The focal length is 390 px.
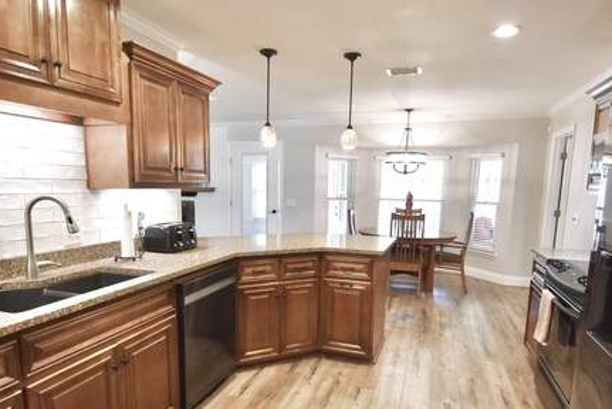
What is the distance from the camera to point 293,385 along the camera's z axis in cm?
258

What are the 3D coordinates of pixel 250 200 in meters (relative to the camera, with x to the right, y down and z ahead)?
(-0.99, -0.04, 6.91)

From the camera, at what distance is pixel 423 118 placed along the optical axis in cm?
602

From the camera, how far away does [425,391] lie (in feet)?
8.39

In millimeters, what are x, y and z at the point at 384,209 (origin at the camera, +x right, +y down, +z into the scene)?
(1331, 106, 6632)

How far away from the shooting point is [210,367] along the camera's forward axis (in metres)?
2.36

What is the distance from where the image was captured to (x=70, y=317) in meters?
1.46

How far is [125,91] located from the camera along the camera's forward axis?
2231mm

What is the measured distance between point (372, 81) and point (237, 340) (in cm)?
285

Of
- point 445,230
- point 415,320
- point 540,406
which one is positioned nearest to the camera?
point 540,406

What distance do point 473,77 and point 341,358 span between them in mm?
2895

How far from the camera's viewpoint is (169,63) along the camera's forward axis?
2.51 m

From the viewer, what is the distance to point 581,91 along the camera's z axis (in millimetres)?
4199

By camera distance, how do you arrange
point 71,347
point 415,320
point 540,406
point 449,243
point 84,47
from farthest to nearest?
1. point 449,243
2. point 415,320
3. point 540,406
4. point 84,47
5. point 71,347

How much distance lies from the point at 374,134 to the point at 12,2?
17.6ft

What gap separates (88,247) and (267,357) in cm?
145

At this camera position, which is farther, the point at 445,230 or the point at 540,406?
the point at 445,230

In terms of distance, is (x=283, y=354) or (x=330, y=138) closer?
(x=283, y=354)

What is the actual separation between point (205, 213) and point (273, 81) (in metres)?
3.49

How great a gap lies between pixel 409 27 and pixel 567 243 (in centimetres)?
327

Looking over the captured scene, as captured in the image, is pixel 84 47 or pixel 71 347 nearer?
pixel 71 347

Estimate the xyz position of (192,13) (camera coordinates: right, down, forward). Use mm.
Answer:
(-725, -1205, 2559)

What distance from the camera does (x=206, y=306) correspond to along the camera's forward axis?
231cm
